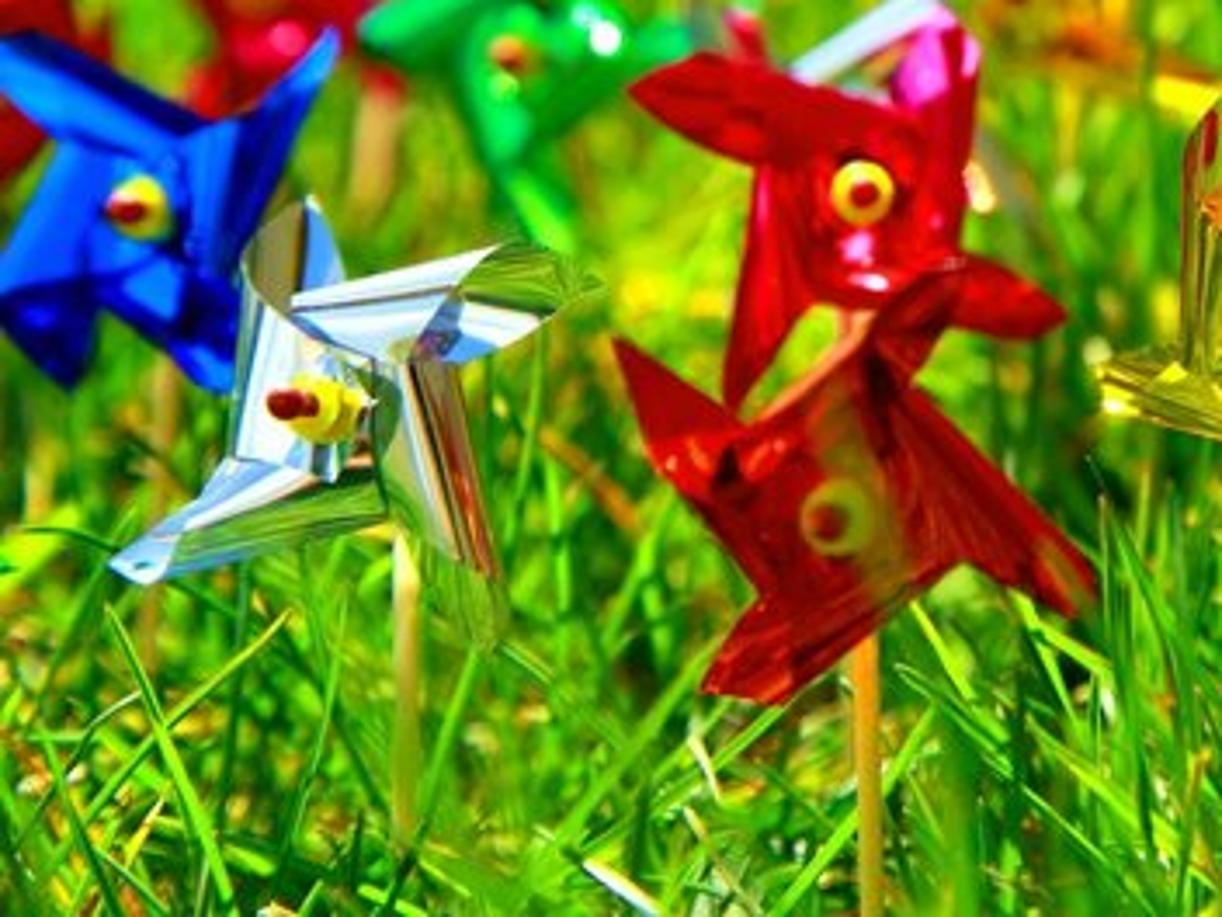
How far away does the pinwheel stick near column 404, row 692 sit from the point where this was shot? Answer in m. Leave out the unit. 0.849
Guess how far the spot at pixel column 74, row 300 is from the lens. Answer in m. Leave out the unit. 0.928
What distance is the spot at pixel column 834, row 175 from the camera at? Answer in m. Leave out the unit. 0.886
